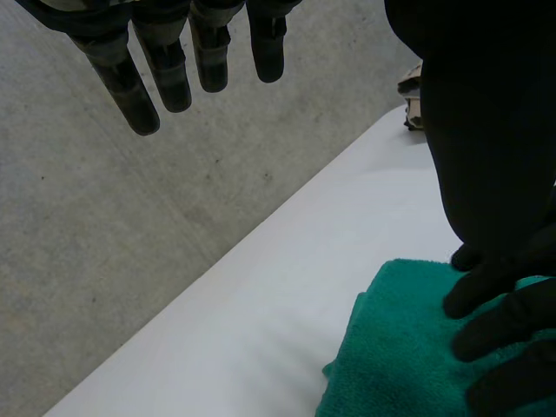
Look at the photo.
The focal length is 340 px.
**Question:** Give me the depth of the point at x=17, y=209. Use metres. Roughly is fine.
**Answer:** The point at x=17, y=209 sits about 0.55 metres away.

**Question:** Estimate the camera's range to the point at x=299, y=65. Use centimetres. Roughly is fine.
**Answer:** The point at x=299, y=65 sits about 81 centimetres away.

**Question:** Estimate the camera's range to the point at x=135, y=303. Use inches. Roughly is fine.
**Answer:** Around 25 inches.

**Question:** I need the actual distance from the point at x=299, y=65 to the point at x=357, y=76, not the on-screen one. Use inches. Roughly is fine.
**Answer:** Somewhere around 7 inches.

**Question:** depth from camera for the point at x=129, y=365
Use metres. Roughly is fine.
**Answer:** It's roughly 0.54 metres from the lens.

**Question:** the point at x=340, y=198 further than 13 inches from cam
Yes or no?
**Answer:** Yes.

